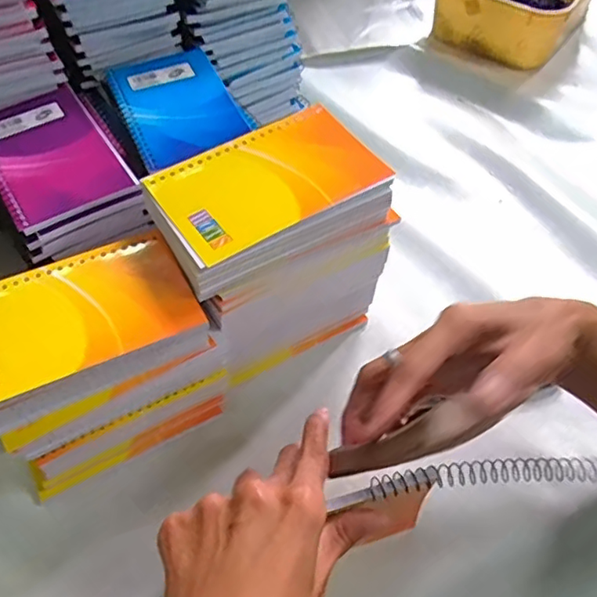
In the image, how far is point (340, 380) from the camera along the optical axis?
42.7 cm

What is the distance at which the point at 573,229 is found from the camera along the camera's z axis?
527 millimetres

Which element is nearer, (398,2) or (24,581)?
(24,581)

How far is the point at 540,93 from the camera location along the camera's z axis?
0.658m

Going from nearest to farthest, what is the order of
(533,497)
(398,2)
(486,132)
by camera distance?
(533,497) → (486,132) → (398,2)

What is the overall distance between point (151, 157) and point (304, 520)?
0.274 meters

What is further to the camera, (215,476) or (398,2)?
(398,2)

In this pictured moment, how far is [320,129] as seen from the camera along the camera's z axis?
0.375 m

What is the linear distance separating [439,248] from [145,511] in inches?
12.89

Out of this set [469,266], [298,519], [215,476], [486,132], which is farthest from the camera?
[486,132]

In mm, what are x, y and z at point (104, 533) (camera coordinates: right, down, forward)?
(-125, 152, 356)

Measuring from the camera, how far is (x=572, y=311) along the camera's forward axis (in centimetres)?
32.4

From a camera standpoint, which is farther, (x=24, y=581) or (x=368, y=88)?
(x=368, y=88)

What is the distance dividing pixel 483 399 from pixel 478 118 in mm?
448

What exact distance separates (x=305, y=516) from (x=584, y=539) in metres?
0.241

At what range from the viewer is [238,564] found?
9.08 inches

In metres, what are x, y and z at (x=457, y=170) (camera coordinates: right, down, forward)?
(0.156, -0.124, 0.578)

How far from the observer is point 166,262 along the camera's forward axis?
0.338m

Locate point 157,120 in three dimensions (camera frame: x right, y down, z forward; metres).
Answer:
(-0.103, -0.128, 0.430)

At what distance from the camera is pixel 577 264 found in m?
0.493

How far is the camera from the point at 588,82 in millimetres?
664

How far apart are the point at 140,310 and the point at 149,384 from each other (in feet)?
0.181
